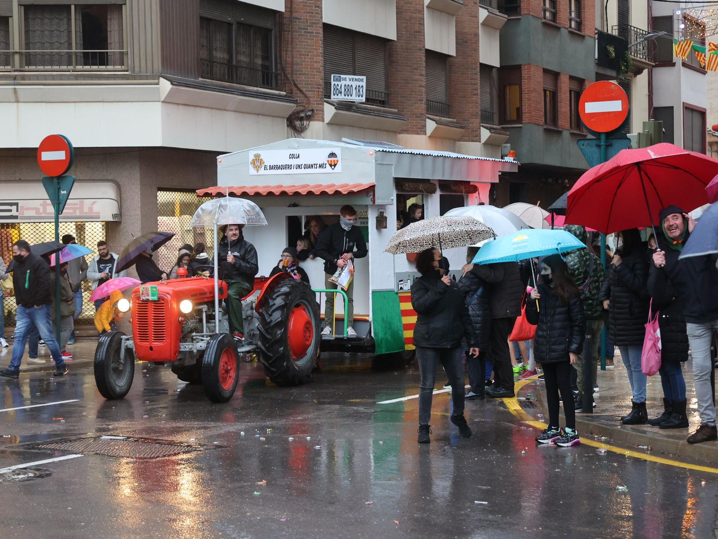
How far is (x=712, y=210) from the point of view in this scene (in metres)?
5.80

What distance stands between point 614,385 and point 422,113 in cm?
1752

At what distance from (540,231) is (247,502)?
411 cm

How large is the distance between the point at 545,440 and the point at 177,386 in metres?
5.87

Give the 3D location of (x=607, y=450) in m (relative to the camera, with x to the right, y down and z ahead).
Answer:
(2.04, 1.49, 8.87)

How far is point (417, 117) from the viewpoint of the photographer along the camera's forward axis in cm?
2878

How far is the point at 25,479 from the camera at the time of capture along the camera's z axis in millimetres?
7773

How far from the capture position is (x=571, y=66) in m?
36.1

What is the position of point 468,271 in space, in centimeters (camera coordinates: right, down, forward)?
(123, 2, 1207)

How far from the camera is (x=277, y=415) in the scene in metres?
10.8

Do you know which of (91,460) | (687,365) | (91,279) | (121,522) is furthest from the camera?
(91,279)

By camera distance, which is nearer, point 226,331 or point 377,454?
point 377,454

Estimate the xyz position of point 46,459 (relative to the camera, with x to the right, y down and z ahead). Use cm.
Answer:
(-246, 150, 856)

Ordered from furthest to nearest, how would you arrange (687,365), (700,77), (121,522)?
(700,77) → (687,365) → (121,522)

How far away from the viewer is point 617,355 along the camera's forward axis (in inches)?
628

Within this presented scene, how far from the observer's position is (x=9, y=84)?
2040cm

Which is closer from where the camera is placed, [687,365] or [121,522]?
[121,522]

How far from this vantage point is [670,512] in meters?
6.78

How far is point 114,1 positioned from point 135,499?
1555 cm

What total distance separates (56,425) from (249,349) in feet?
9.02

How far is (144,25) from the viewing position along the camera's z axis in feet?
68.2

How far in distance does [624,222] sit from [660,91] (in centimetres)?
3472

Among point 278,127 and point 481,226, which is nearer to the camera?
point 481,226
